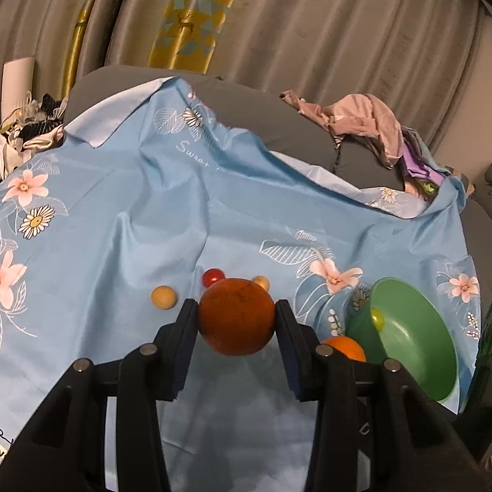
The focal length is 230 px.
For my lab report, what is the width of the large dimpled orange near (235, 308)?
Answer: Approximately 3.6 centimeters
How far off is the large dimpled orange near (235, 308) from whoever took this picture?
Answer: Approximately 10.2 centimeters
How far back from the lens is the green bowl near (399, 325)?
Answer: Approximately 30.7 centimeters
